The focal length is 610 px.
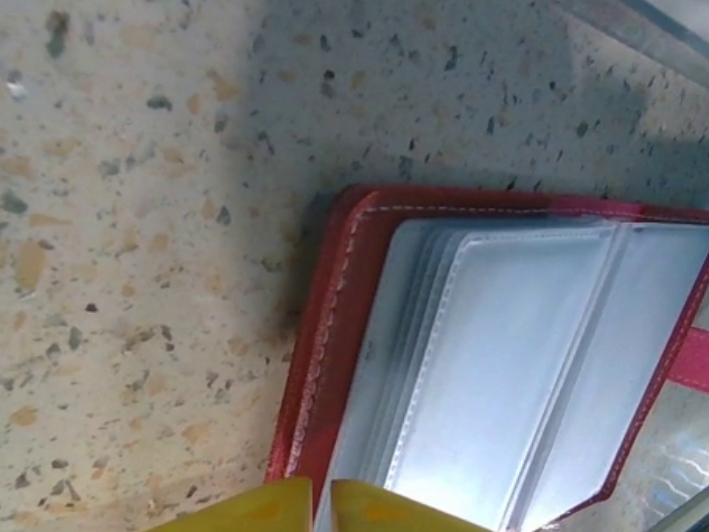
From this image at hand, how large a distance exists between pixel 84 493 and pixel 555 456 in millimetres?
127

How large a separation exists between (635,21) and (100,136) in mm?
105

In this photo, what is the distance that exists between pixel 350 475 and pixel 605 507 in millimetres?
195

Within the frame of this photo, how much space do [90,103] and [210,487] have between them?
0.064m

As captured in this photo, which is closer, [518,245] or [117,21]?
[117,21]

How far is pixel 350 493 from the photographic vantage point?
8.1cm

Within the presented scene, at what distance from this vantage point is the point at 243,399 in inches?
3.70

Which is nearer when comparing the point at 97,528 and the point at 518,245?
the point at 97,528

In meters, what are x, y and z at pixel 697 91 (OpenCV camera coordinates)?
(0.085, -0.044, 0.158)

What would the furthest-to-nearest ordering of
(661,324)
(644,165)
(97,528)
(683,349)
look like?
(683,349) → (661,324) → (644,165) → (97,528)

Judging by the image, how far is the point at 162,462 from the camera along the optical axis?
88mm

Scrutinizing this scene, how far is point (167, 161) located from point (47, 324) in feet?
0.078

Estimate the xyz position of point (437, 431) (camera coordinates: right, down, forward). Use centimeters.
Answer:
(1.5, 3.0, 11.1)

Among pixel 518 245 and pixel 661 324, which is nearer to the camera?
pixel 518 245

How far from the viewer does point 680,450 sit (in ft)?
0.981

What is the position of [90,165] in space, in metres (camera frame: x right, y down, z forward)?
(-0.029, -0.011, 0.065)

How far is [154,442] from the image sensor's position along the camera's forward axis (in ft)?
0.280

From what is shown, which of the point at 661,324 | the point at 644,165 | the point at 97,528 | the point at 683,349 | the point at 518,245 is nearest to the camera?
the point at 97,528

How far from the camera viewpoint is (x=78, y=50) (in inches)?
2.37

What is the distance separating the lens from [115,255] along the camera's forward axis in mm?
71

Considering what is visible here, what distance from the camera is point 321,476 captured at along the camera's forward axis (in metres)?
0.100

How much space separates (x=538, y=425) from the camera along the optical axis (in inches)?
5.63
